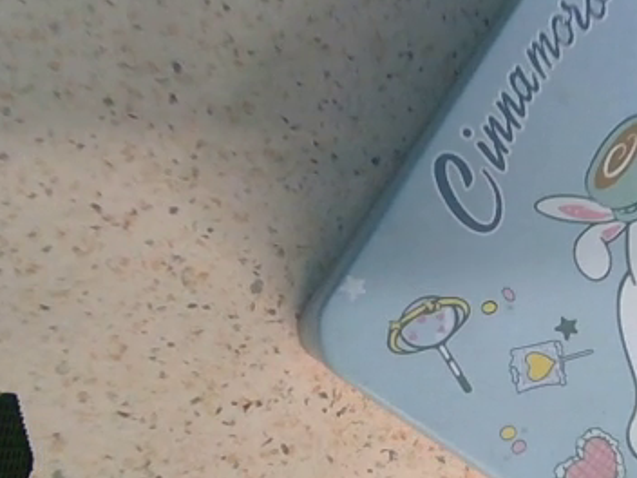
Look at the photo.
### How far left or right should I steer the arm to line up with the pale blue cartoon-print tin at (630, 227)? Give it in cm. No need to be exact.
right by 7 cm

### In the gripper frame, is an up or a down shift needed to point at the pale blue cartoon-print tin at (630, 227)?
down

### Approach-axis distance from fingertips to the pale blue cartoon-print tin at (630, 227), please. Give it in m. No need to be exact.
around 0.10 m

